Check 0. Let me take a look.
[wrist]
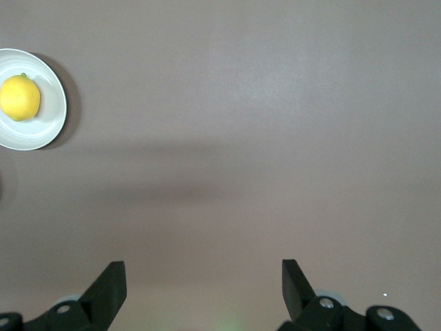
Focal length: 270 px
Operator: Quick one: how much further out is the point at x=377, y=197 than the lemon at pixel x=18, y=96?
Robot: That's about 9.0 centimeters.
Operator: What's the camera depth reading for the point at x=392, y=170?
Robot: 56.9 centimeters, roughly.
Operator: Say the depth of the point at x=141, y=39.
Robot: Close to 52.5 centimeters.
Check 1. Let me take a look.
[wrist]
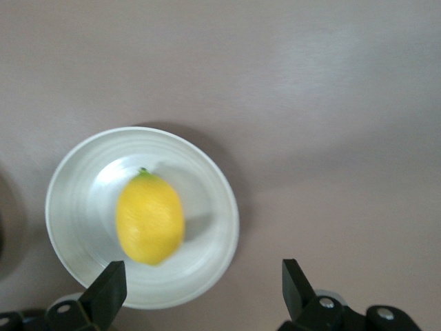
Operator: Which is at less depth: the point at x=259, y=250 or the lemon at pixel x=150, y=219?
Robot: The lemon at pixel x=150, y=219 is in front.
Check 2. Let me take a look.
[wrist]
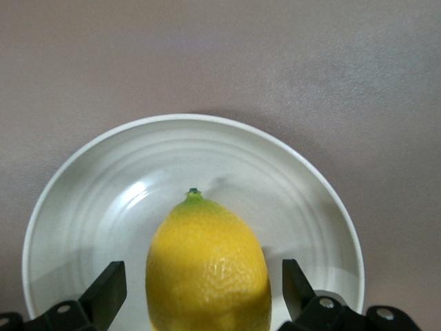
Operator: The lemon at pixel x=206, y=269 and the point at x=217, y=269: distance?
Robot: The distance is about 0.5 centimeters.
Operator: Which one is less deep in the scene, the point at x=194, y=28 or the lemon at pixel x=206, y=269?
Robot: Should be the lemon at pixel x=206, y=269.
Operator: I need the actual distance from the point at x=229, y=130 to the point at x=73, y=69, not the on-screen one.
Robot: Roughly 10.7 centimeters.
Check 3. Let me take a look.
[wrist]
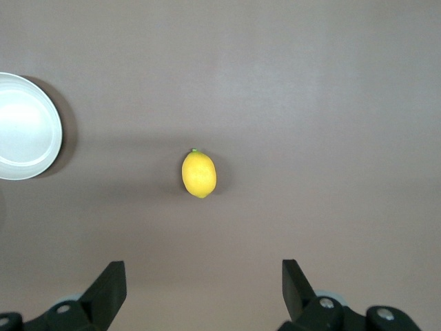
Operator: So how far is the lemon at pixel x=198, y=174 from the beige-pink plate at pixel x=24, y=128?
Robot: It's about 34.4 centimeters.
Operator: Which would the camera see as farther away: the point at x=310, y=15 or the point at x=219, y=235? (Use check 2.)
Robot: My answer is the point at x=310, y=15.
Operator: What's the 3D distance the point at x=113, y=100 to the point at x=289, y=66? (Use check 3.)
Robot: Around 33.6 centimeters, point to point.
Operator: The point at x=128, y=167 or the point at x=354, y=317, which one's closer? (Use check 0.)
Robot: The point at x=354, y=317, it seems.
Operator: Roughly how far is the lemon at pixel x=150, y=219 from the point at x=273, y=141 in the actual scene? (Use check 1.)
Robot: They're about 14.3 centimeters apart.
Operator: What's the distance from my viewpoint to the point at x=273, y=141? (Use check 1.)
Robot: Around 27.7 centimeters.
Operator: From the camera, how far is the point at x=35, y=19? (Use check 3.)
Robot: 47.5 centimeters or so.
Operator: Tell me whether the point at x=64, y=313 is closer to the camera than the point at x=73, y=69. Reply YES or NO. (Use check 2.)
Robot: YES.
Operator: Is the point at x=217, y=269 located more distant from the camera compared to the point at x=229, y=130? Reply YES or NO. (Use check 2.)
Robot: NO.
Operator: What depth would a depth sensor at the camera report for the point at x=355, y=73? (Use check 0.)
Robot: About 53.1 centimeters from the camera.
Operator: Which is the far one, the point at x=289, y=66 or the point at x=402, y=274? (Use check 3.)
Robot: Probably the point at x=402, y=274.
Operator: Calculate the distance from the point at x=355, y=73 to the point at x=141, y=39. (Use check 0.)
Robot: Somewhere around 43.1 centimeters.
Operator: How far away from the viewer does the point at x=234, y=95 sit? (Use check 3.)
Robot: Somewhere near 50.5 centimeters.
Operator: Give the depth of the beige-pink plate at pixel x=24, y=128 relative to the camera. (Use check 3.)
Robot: The beige-pink plate at pixel x=24, y=128 sits about 50.0 centimeters away.
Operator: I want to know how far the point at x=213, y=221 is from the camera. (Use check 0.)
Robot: Approximately 59.8 centimeters.
